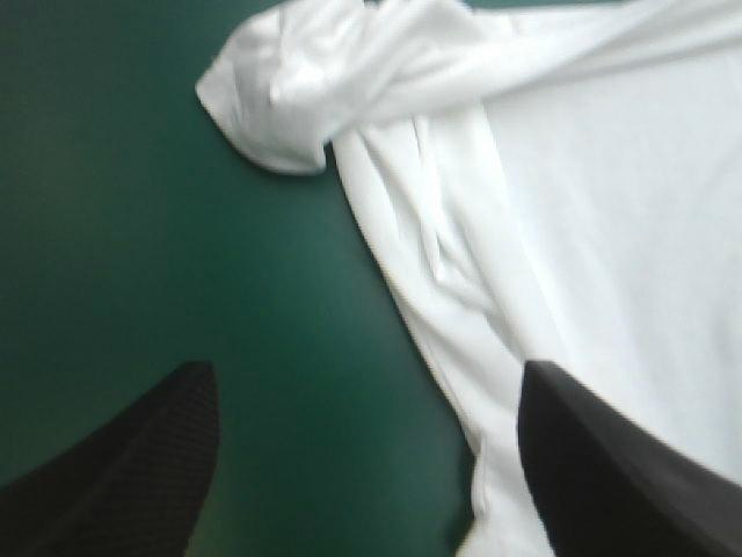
What move do the gripper fingers need, in their own frame, to reach the cloth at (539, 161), in cm?
10 right / 0 up / 22 forward
